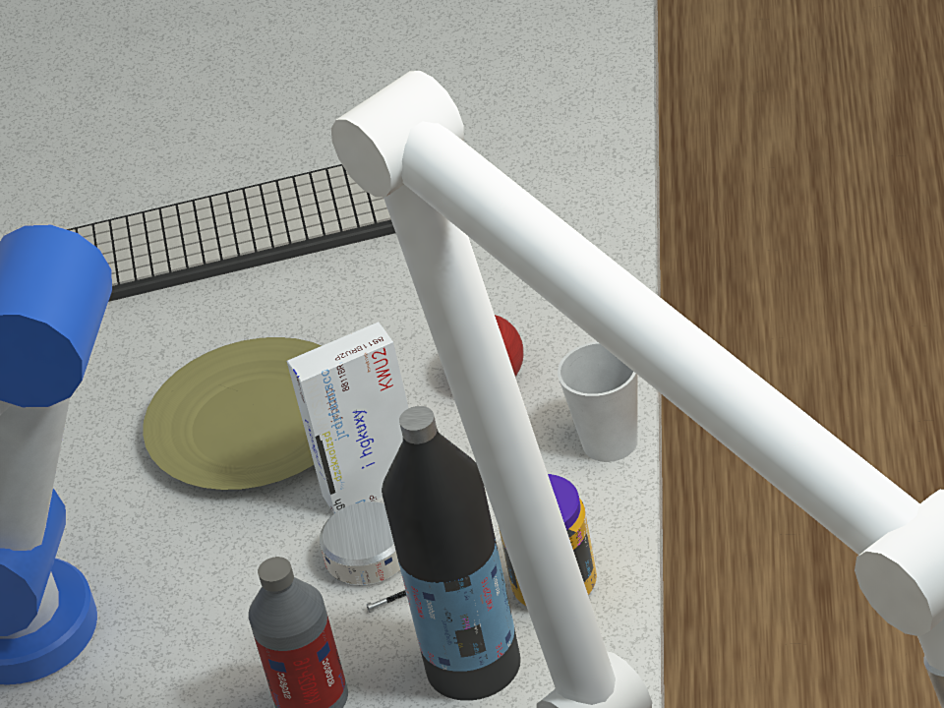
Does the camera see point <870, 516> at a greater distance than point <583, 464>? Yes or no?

No.

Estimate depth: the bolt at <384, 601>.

8.9 feet.

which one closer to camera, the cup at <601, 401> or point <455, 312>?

Point <455, 312>.

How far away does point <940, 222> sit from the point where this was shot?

13.3 feet.

